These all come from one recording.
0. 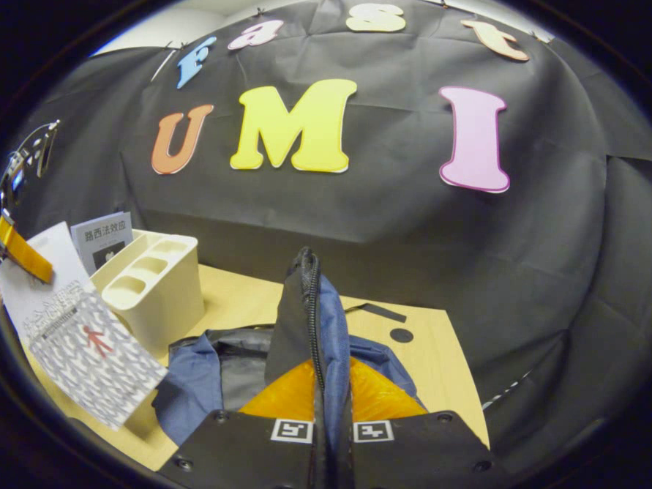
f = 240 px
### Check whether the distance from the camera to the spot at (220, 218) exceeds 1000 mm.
No.

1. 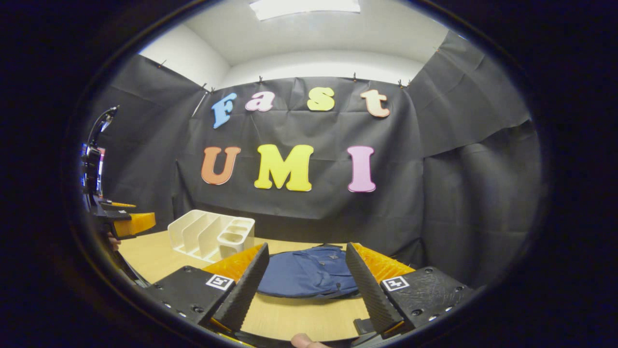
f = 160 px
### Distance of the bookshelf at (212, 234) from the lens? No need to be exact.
570 mm, roughly.

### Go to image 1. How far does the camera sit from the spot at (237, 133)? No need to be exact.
Depth: 998 mm.

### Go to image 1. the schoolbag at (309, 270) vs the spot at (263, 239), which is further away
The farther one is the spot at (263, 239).

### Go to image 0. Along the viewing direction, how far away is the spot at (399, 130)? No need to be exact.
It's about 484 mm away.

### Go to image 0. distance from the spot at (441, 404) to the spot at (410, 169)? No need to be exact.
The distance is about 542 mm.

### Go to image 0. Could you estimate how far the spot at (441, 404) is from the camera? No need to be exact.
Approximately 287 mm.

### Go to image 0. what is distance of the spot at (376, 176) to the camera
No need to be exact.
That's 526 mm.

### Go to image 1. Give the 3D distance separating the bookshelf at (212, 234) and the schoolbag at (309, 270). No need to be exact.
Around 438 mm, point to point.

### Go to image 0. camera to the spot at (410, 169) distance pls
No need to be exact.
It's roughly 494 mm from the lens.

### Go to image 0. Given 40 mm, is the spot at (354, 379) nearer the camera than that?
No.

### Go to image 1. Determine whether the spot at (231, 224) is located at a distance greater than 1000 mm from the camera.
No.

